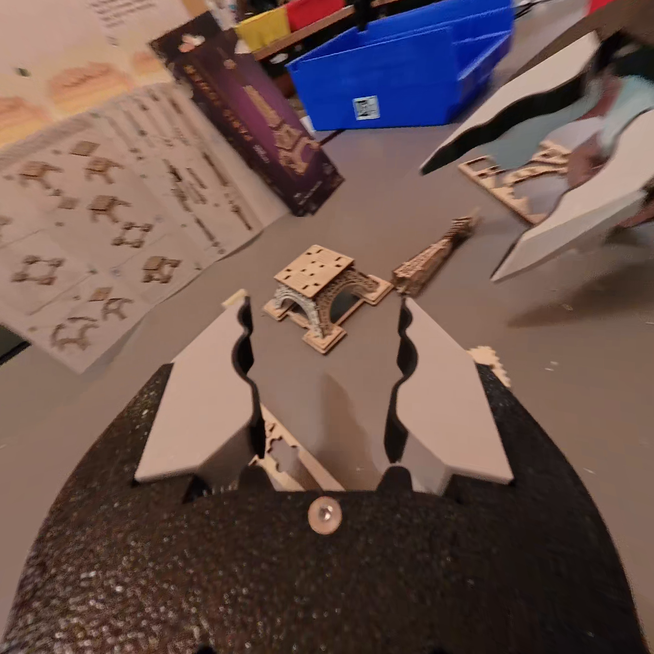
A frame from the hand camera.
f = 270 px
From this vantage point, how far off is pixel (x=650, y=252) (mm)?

188 millimeters

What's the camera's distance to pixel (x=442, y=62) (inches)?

13.5 inches

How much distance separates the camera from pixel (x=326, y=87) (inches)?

17.9 inches

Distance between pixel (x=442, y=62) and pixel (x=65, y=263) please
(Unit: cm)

47.5 centimeters

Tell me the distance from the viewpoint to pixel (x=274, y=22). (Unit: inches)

57.0 inches

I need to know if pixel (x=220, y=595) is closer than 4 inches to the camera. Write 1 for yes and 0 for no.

1

